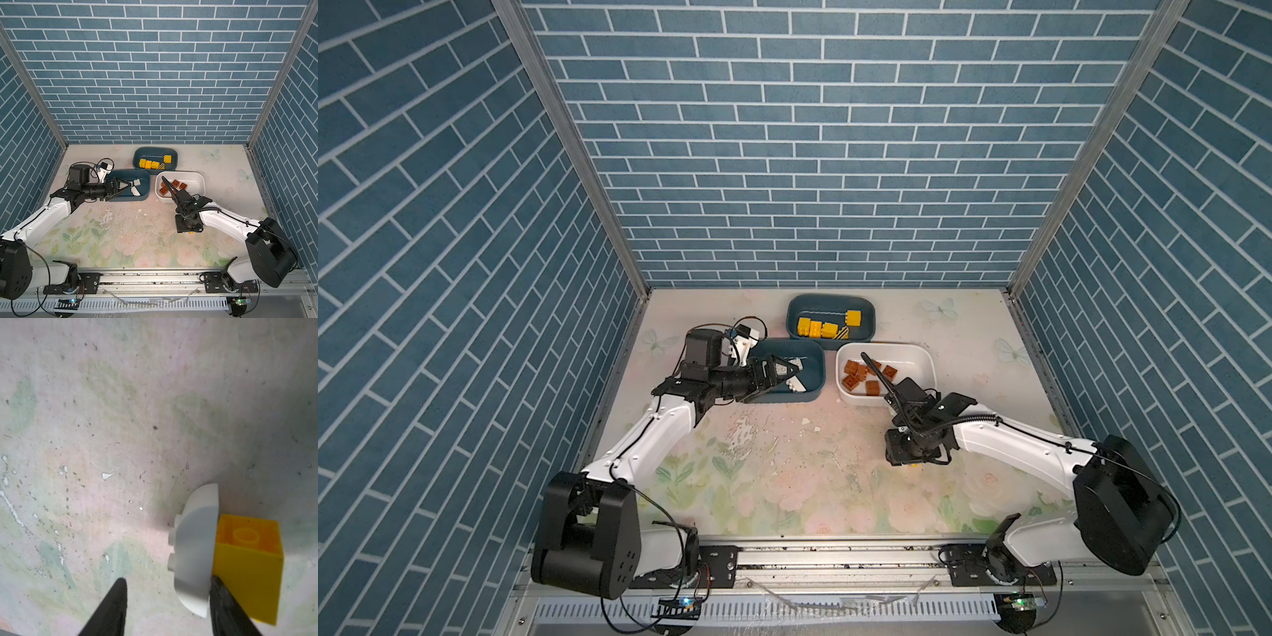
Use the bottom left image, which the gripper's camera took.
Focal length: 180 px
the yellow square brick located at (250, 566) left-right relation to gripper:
Right
